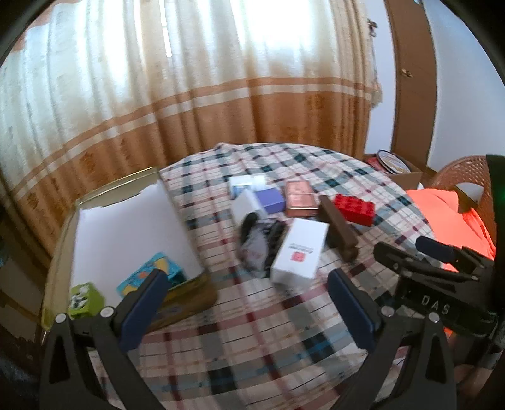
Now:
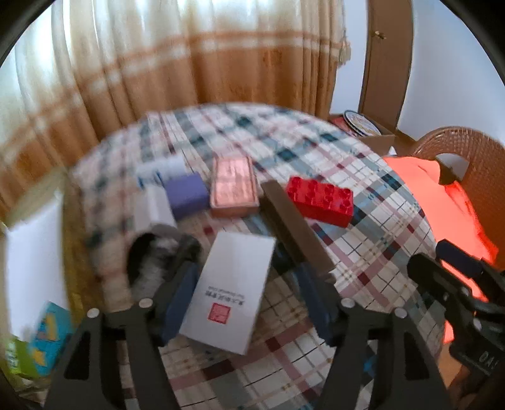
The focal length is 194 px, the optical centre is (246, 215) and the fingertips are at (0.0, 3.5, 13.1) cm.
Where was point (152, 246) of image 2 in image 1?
[256, 222]
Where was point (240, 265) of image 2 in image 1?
[309, 234]
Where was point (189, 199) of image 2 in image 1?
[272, 202]
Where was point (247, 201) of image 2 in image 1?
[311, 205]
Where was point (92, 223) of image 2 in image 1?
[183, 213]
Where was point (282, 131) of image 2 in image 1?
[328, 166]
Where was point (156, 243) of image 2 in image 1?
[258, 221]
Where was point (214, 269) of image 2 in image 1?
[294, 235]
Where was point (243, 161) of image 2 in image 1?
[305, 184]
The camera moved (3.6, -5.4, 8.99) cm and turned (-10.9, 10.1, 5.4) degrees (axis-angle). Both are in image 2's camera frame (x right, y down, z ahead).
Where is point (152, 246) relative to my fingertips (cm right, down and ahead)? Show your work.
In image 1: (256, 222)
Lens distortion: too large to triangulate
Depth: about 12.1 cm
Right of the camera: about -6.5 cm
Down from the camera: about 2.1 cm
From the fingertips = (right, down, depth) - fingertips = (-6.5, 2.1, 12.1) - (0.0, 3.5, 13.1) = (-6.5, -1.4, -1.0) cm
Between the fingers? no
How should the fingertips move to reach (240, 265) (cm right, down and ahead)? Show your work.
In image 1: (309, 234)
Lens distortion: small
Corrected for the turn = (309, 234) rotated by (10.9, -10.1, -5.4) degrees = (273, 193)
Disparity in y = 193 - 265 = -72 px
Pixels from centre = 193 - 215 = -22 px
Depth = (focal length * move down - pixels from centre * move ahead) / disparity = (194 * (-5.4) - (-22) * 8.99) / (-72) = (-1047.6 - (-197.78)) / (-72) = -849.82 / (-72) = 11.8 cm
Right of the camera = (x - centre x) * depth / focal length = (240 - 246) * 11.8 / 194 = -0.4 cm
Down from the camera = (y - centre y) * depth / focal length = (265 - 215) * 11.8 / 194 = 3.0 cm
From the fingertips = (right, down, depth) - fingertips = (-0.4, 3.0, 11.8) - (0.0, 3.5, 13.1) = (-0.4, -0.5, -1.3) cm
Between the fingers? yes
